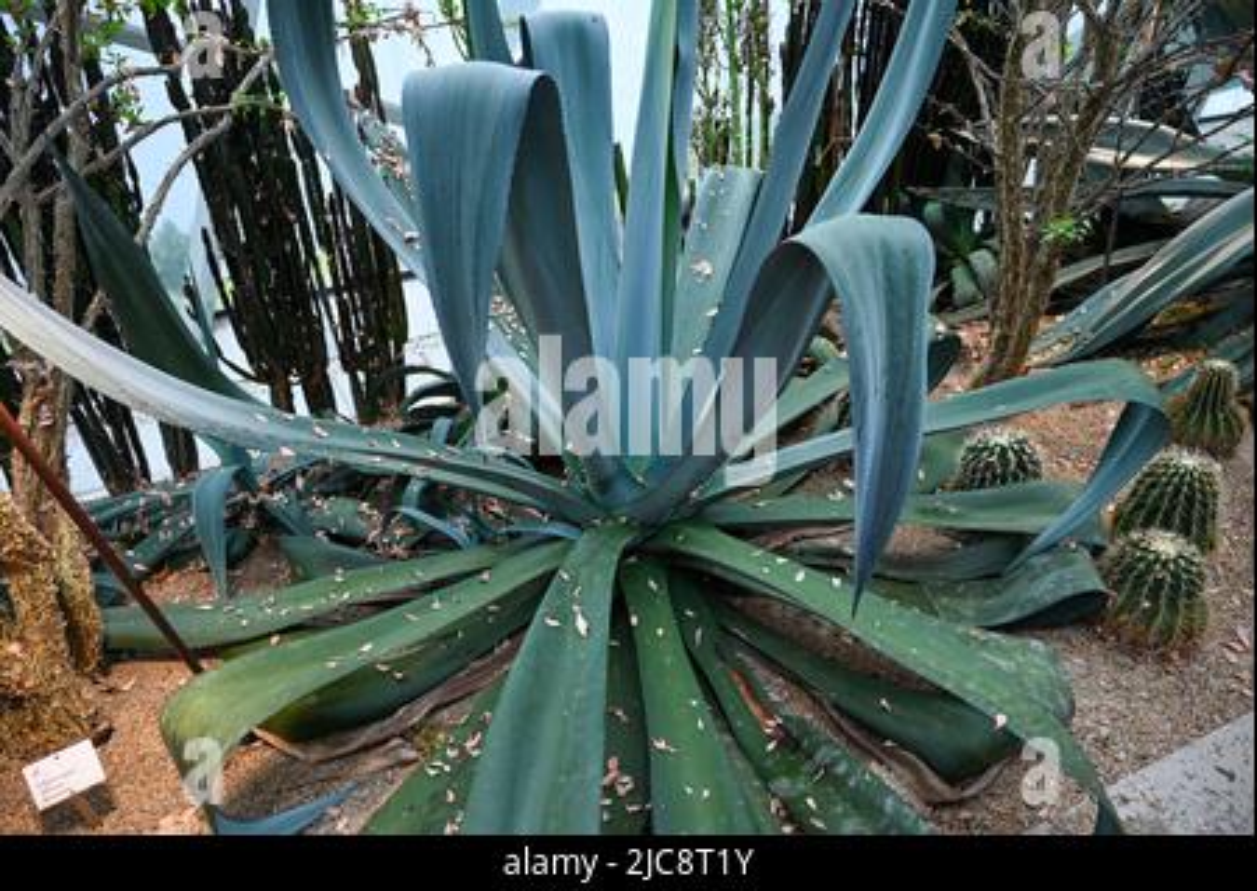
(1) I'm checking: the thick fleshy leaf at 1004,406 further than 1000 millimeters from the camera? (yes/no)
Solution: yes
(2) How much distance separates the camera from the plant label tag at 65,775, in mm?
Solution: It's about 1970 millimeters away.
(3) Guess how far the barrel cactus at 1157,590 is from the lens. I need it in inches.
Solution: 85.8 inches or so.
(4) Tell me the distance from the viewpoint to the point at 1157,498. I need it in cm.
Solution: 235.8 centimeters or so.
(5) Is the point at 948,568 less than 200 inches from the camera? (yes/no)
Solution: yes
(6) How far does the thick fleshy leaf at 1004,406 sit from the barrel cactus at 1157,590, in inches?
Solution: About 15.8 inches, straight-line.
